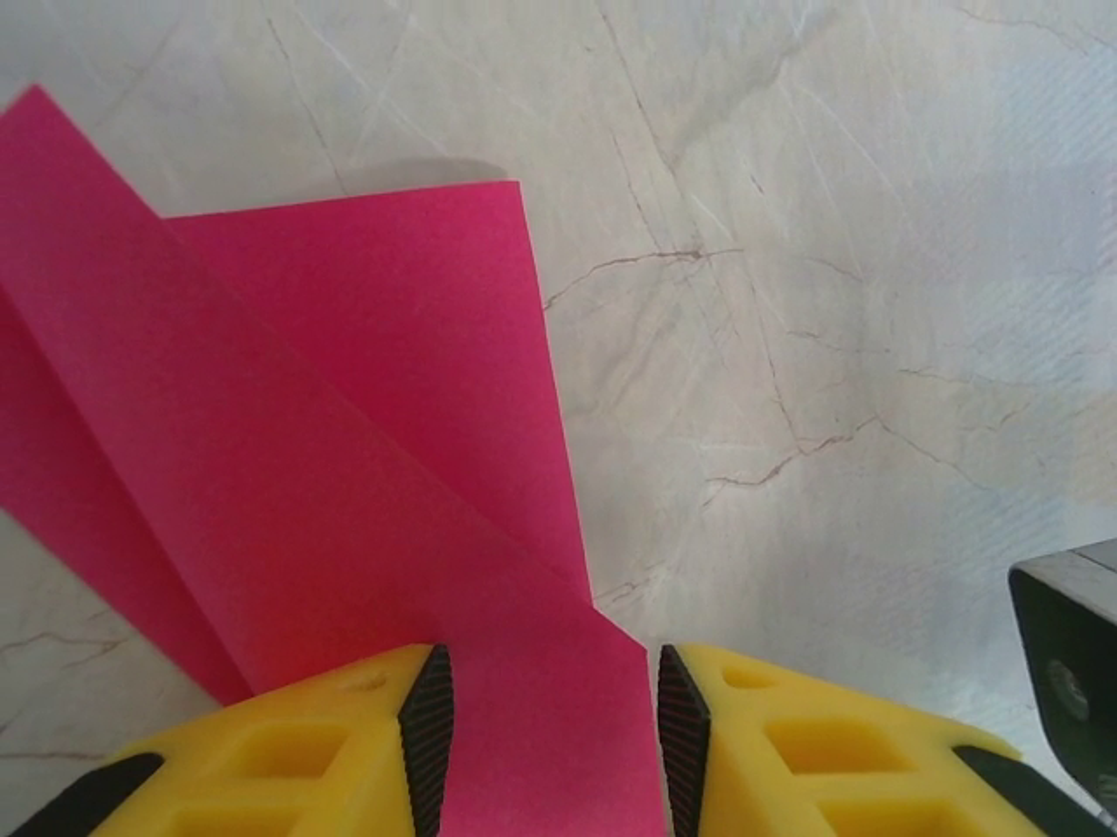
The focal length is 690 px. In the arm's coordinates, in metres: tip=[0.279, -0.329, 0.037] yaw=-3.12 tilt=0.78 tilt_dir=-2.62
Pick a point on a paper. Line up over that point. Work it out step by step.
Paper: at (320, 548)
Where the gripper would land: (488, 643)
Offset right in the picture ≈ -0.025 m
Offset up in the picture ≈ 0.020 m
Picture right, in the arm's axes = (cos(yaw), sin(yaw)) = (cos(-3.12), sin(-3.12)) = (-1.000, -0.022)
Picture up, in the arm's axes = (-sin(yaw), cos(yaw)) = (0.022, -1.000)
Move = offset right * picture right + offset up * picture up = -0.025 * (-1.000, -0.022) + 0.020 * (0.022, -1.000) = (0.025, -0.019) m
New position = tip + move = (0.279, -0.329) + (0.025, -0.019) = (0.304, -0.348) m
Length of the move = sqrt(0.025^2 + (-0.019)^2) = 0.031 m
Lined up to begin with (within 0.02 m)? 0.031 >= 0.02, so no
